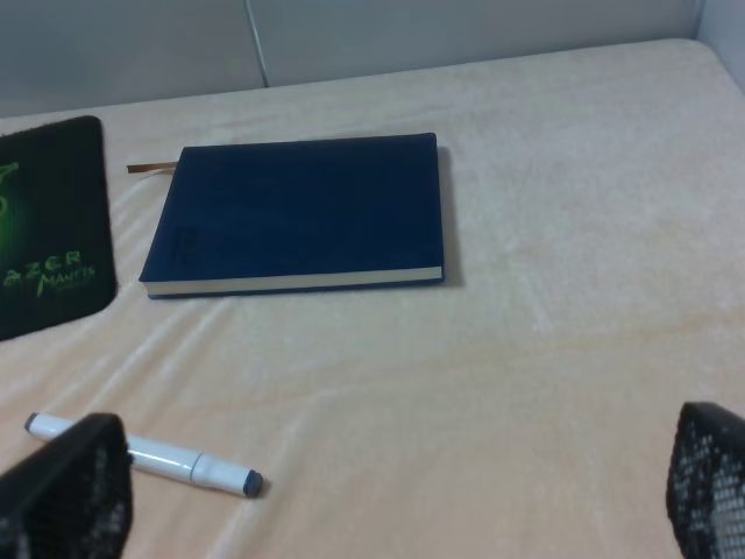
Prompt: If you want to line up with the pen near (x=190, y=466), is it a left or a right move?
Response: left

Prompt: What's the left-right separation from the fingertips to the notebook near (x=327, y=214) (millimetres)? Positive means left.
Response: 25

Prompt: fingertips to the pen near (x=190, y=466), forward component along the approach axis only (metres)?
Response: 0.226

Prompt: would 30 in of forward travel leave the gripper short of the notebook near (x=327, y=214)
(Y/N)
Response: N

